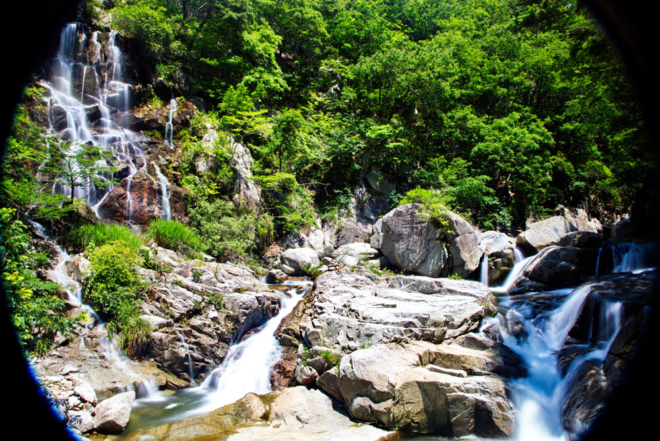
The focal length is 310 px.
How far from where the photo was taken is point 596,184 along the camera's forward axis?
2047 cm

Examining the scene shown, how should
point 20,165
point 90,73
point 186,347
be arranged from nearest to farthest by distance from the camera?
point 186,347, point 20,165, point 90,73

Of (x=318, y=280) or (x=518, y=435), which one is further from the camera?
(x=318, y=280)

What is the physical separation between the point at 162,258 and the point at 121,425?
5816 millimetres

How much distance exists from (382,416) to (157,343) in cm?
582

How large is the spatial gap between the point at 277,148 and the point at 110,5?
15625mm

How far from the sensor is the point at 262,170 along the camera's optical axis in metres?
18.2

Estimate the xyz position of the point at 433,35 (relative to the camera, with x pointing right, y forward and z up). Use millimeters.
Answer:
(10896, 32938, 19371)

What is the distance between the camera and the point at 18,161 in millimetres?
9617

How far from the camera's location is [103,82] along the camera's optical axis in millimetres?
17453

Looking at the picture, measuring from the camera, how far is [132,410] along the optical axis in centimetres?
656

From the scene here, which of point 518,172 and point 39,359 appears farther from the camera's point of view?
point 518,172

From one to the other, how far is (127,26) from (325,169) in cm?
1474

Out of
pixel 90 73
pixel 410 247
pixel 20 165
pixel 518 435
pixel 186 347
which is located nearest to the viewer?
pixel 518 435

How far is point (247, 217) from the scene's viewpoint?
15.9 metres

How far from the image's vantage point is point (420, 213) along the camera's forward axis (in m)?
14.7

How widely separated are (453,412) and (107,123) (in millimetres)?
19350

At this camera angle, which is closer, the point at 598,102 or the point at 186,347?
the point at 186,347

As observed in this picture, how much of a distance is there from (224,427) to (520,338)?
743 centimetres

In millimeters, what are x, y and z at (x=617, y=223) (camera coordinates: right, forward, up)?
(15365, 16797, -176)

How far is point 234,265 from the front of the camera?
13508mm

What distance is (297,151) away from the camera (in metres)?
19.6

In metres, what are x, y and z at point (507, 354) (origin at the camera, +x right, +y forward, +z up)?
(4.07, 7.19, -3.06)
